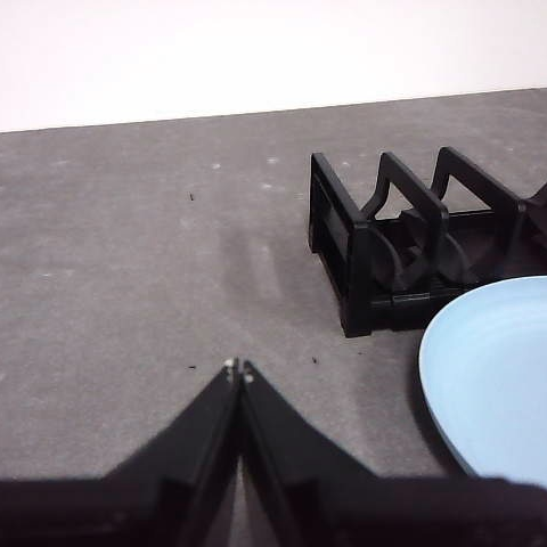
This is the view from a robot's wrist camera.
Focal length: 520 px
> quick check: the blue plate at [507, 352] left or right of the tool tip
From what I can see, right.
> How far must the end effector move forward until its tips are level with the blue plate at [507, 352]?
Around 152 millimeters forward.
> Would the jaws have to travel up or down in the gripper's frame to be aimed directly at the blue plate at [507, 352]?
Shift down.
